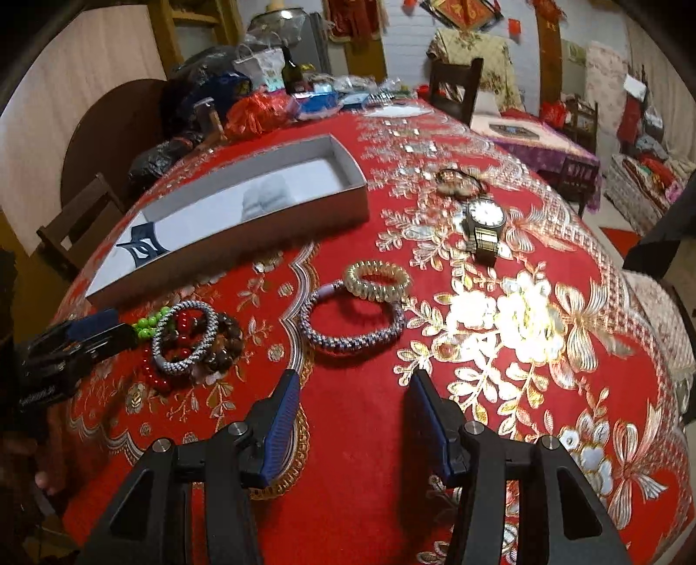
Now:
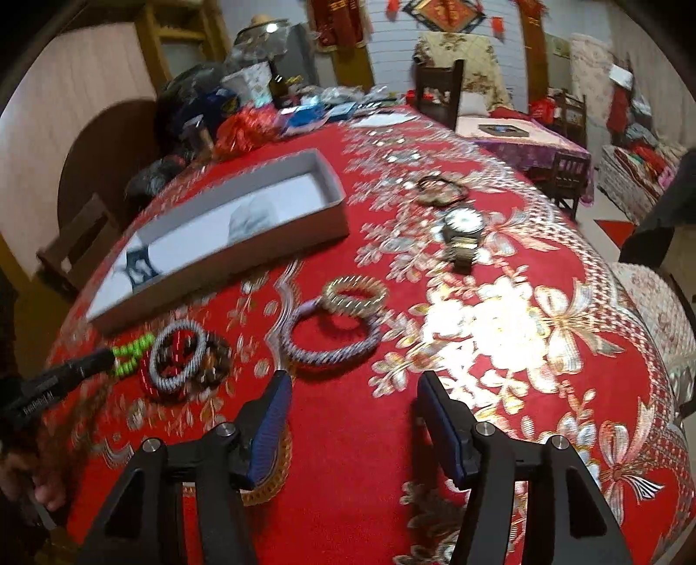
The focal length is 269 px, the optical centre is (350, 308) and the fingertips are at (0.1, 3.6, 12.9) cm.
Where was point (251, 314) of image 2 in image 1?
[264, 295]
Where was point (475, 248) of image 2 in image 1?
[497, 242]
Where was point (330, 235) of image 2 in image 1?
[349, 218]
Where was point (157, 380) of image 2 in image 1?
[162, 363]
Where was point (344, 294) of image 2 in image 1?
[366, 278]
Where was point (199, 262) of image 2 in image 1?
[210, 239]
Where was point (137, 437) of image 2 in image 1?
[136, 422]
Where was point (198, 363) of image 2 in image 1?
[206, 345]
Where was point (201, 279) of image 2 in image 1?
[209, 258]
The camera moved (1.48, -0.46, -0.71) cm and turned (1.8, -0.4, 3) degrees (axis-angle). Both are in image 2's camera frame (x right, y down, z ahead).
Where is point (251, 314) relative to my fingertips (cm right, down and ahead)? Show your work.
In image 1: (264, 295)
Lens distortion: too large to triangulate
Estimated depth ≈ 19.4 cm
Right of the camera ≈ -7.5 cm
Down from the camera ≈ 0.4 cm
From the fingertips = (right, down, depth) − fingertips = (-7.5, 0.4, 19.4) − (0.1, 3.6, 12.9) = (-7.6, -3.2, 6.5) cm
Between the fingers? no
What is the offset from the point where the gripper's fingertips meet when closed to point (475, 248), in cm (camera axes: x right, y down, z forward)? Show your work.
In image 1: (497, 242)
Lens distortion: too large to triangulate
Estimated depth ≈ 18.1 cm
Right of the camera ≈ 9.3 cm
Down from the camera ≈ -4.5 cm
From the fingertips = (right, down, depth) − fingertips = (9.3, -4.5, 18.1) − (0.1, 3.6, 12.9) = (9.2, -8.1, 5.2) cm
Between the fingers? no
